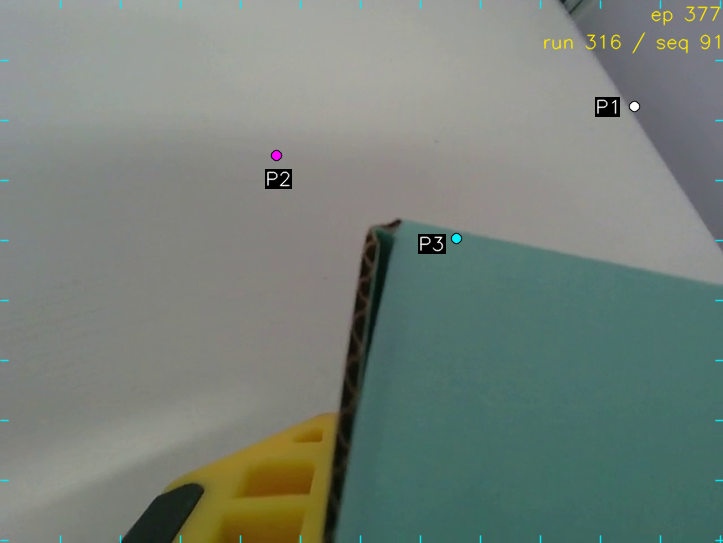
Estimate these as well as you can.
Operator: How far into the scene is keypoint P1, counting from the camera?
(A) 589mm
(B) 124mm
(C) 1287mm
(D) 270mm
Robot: (A) 589mm
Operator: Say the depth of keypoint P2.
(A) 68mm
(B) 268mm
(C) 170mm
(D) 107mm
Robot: (B) 268mm
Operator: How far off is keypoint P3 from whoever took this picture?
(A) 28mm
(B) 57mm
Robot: (B) 57mm
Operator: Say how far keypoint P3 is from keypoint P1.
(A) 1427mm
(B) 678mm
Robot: (B) 678mm
